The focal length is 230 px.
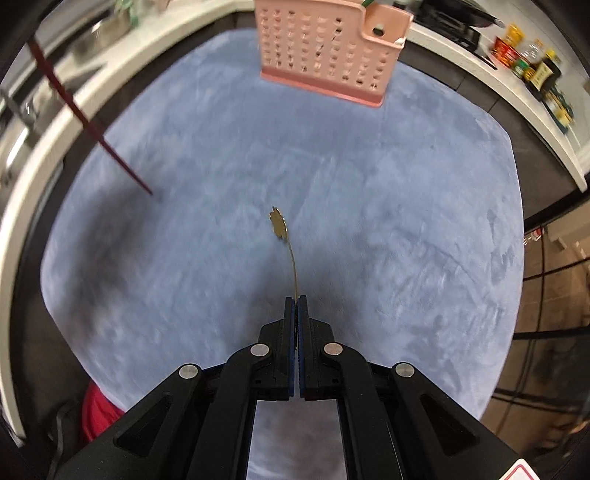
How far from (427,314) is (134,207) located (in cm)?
34.3

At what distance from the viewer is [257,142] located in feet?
0.78

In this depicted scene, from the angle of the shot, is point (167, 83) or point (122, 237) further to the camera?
point (167, 83)

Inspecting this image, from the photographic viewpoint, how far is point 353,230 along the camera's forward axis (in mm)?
215

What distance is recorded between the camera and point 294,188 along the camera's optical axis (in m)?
0.23

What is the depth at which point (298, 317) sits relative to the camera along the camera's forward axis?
10.2 centimetres

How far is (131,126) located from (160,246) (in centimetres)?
23.2

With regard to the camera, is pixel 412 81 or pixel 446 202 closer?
pixel 446 202

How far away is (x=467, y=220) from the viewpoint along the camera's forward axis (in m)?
0.22

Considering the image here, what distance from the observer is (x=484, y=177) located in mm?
240

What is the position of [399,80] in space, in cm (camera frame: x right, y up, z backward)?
(17.7, 28.7, -28.4)

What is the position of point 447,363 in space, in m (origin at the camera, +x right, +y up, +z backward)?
(0.160, -0.122, -0.180)

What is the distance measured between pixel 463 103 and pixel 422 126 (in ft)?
0.60

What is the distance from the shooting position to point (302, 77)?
0.25 meters

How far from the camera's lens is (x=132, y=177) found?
0.742 feet

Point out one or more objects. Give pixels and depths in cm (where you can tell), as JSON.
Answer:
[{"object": "basket", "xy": [332, 51]}, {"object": "cloth", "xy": [387, 221], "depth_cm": 21.8}, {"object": "held red chopstick", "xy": [92, 125]}, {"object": "thin golden utensil", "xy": [280, 225], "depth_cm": 21.2}]

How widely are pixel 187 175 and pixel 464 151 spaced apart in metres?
0.38

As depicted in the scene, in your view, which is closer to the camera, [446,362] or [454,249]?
[446,362]
